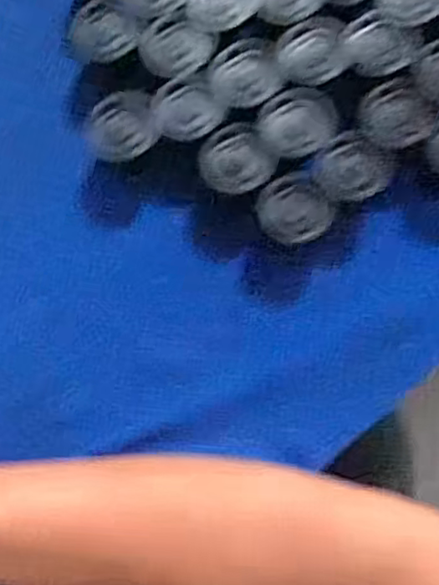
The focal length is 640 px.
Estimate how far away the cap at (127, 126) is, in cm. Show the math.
Edges: (85, 133), (159, 133)
True size: about 3.9 cm
Apparent size = 159 - 85 = 74 px
Distance from the camera = focal length * true size / apparent size = 640 * 3.9 / 74 = 33.7 cm
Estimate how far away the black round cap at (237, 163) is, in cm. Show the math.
Edges: (205, 184), (260, 140)
True size: about 3.6 cm
Apparent size = sqrt((260 - 205)^2 + (184 - 140)^2) = 70 px
Distance from the camera = focal length * true size / apparent size = 640 * 3.6 / 70 = 32.9 cm
